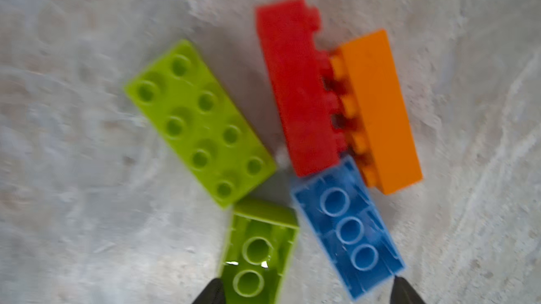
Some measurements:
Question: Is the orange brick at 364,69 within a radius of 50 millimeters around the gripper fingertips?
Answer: no

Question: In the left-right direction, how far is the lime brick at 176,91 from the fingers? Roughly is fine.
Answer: left: 5 centimeters

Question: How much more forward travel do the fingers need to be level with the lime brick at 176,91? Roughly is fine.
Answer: 5 centimeters

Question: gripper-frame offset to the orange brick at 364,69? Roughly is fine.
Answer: right: 2 centimeters, up: 6 centimeters and forward: 5 centimeters

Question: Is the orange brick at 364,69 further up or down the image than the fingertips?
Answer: up

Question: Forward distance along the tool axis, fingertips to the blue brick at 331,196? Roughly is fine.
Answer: 4 centimeters

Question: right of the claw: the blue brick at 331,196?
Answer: yes

